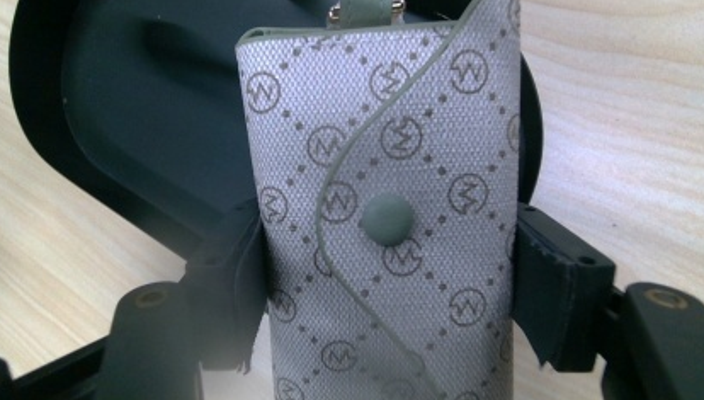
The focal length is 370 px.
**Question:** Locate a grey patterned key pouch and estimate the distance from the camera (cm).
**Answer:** x=388, y=227, 7.4cm

